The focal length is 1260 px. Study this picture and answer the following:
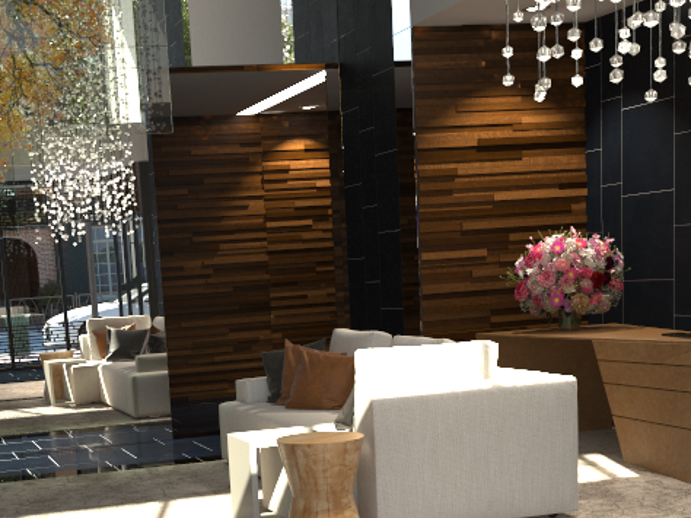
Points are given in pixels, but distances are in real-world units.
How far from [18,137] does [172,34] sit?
1.80 meters

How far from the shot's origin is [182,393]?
12746 mm

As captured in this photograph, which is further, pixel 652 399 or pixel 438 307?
pixel 438 307

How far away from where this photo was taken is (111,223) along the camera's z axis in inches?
378

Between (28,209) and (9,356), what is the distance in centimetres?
138

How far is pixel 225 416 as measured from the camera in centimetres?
815

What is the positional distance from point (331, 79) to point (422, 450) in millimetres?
5234

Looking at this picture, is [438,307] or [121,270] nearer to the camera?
[438,307]

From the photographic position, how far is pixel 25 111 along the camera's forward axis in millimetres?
8505

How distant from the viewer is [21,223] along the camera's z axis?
8.46m

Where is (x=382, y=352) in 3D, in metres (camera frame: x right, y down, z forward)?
(0.17, 0.44, 5.98)

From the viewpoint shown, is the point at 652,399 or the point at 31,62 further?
the point at 31,62

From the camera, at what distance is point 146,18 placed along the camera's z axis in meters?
8.81

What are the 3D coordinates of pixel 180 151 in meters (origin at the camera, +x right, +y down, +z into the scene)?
(-1.65, -1.05, 12.79)

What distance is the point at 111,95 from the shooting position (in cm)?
871

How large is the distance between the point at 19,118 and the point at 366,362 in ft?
12.1

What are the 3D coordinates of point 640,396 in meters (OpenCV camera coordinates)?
(1.67, 0.79, 7.34)

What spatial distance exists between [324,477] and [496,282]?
3.99 metres

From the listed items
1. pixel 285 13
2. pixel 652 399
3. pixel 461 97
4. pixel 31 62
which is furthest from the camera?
pixel 285 13

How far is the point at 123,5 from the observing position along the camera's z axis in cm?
876

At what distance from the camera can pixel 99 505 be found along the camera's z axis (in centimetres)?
693

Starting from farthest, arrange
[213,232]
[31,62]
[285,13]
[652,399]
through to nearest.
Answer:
1. [213,232]
2. [285,13]
3. [31,62]
4. [652,399]

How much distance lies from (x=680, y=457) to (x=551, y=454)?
1275 mm
